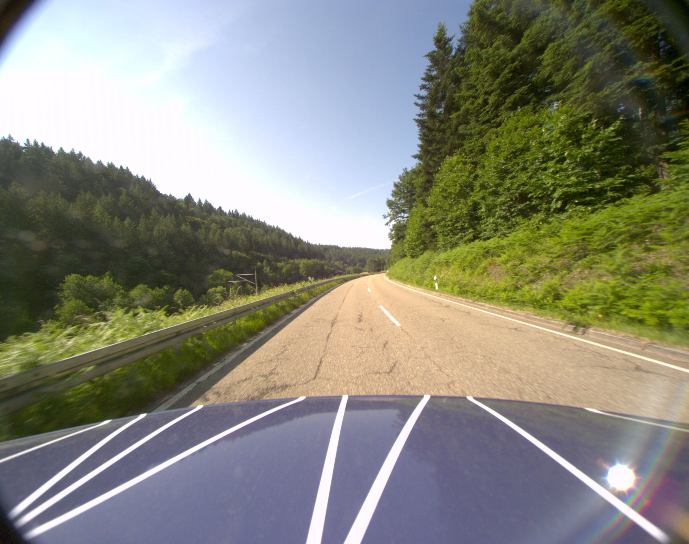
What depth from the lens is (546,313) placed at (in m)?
7.07

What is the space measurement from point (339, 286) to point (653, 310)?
943 inches

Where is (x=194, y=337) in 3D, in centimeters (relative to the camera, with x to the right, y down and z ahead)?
(-282, 117, 452)

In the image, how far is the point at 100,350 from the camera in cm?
322

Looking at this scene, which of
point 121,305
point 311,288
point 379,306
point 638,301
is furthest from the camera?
point 121,305

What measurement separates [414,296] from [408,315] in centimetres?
775

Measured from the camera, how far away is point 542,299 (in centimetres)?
764

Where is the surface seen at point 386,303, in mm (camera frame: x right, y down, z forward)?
(2172, 1556, 13017)

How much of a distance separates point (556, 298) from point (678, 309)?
2740 millimetres

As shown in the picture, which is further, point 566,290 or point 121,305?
point 121,305

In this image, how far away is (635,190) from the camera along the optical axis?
984 cm

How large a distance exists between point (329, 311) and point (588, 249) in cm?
887

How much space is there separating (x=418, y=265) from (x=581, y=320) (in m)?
21.2

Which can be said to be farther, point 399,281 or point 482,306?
point 399,281

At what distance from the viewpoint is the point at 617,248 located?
774cm

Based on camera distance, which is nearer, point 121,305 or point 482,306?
point 482,306

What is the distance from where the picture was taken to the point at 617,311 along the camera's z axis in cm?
531

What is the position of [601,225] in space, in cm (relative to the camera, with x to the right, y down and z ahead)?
(791, -152, 750)

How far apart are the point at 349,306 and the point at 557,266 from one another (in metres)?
7.89

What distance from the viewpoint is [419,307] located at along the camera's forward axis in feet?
38.0

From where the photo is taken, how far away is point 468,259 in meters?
15.0

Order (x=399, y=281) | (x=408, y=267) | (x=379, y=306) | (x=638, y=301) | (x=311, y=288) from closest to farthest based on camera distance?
1. (x=638, y=301)
2. (x=379, y=306)
3. (x=311, y=288)
4. (x=399, y=281)
5. (x=408, y=267)

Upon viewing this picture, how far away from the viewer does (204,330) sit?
4.70 metres
